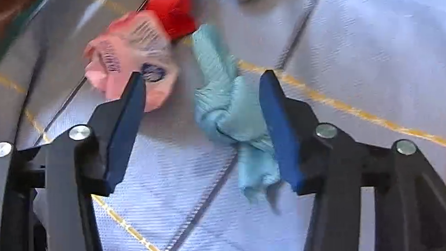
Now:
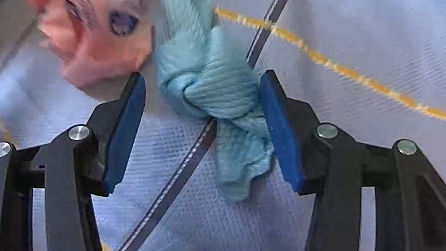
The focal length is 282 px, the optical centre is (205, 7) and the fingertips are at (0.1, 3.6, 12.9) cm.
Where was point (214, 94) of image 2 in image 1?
[237, 123]
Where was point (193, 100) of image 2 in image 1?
[223, 129]
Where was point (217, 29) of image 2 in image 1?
[240, 77]
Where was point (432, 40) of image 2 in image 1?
[416, 75]
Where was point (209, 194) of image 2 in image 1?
[236, 201]
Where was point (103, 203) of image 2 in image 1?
[153, 213]
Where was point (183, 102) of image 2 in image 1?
[216, 132]
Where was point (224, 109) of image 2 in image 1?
[245, 133]
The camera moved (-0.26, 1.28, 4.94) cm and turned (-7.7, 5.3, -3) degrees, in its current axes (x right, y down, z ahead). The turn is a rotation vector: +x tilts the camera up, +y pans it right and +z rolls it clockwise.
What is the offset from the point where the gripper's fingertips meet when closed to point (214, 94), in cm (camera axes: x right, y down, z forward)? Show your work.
Match in image 1: (237, 123)
Lens distortion: too large to triangulate
Depth by eye ≈ 12.0 cm
Right of the camera = (x − centre x) × depth / focal length = (214 − 205) × 12.0 / 282 = 0.4 cm
Down from the camera = (y − centre y) × depth / focal length = (94 − 7) × 12.0 / 282 = 3.7 cm
Offset = (right, down, depth) − fingertips = (0.4, 3.7, 12.0) − (0.1, 3.6, 12.9) = (0.3, 0.1, -0.9) cm
Between the fingers? yes
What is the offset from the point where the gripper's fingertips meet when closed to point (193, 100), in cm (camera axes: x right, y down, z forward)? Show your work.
Match in image 1: (223, 129)
Lens distortion: too large to triangulate
Depth by eye ≈ 12.0 cm
Right of the camera = (x − centre x) × depth / focal length = (193 − 205) × 12.0 / 282 = -0.5 cm
Down from the camera = (y − centre y) × depth / focal length = (100 − 7) × 12.0 / 282 = 4.0 cm
Offset = (right, down, depth) − fingertips = (-0.5, 4.0, 12.0) − (0.1, 3.6, 12.9) = (-0.6, 0.4, -0.9) cm
Between the fingers? yes
